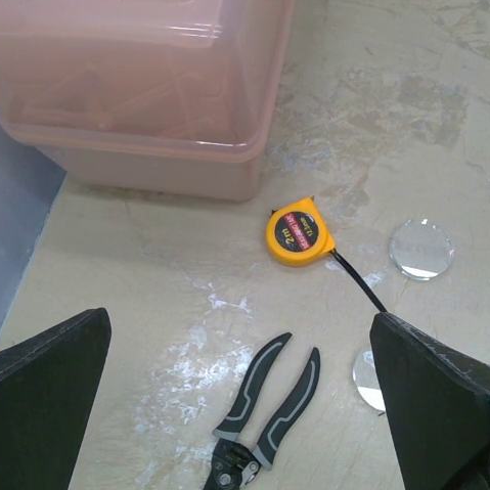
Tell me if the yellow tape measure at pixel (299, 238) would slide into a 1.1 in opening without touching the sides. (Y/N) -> N
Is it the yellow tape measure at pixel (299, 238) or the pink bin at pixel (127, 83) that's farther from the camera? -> The yellow tape measure
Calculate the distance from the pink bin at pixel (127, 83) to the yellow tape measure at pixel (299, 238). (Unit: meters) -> About 0.197 m
